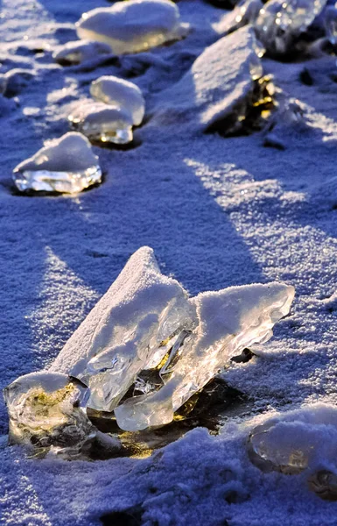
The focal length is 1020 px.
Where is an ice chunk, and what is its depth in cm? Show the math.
Pixel: (209, 348)
Edges: (123, 429), (281, 283)
Apparent span = sqrt((281 - 123)^2 + (429 - 283)^2) = 215 px
True span ≈ 30.0 cm
Distance from the camera = focal length * true span / apparent span = 1020 * 30.0 / 215 = 142.3 cm
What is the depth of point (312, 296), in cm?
166.4
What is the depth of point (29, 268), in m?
1.79
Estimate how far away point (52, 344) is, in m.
1.59
